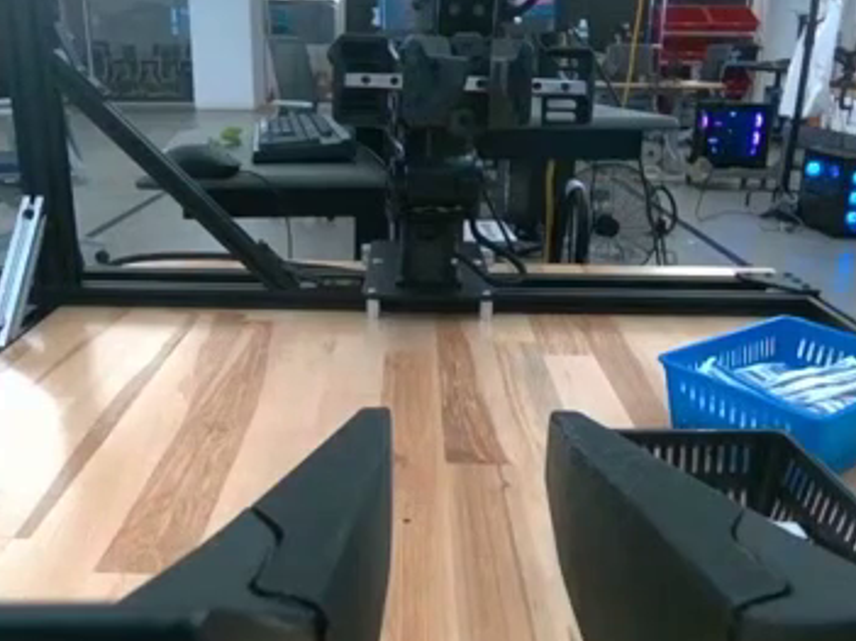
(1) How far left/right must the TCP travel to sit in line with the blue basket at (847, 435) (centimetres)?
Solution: 24.4 cm right
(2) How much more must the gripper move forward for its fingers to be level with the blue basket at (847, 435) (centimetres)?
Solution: 29.7 cm
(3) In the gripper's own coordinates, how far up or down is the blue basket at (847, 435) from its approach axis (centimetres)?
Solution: 17.0 cm down
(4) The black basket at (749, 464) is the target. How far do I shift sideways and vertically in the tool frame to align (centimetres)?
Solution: 17.5 cm right / 16.9 cm down
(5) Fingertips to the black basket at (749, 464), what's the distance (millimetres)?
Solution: 360 mm
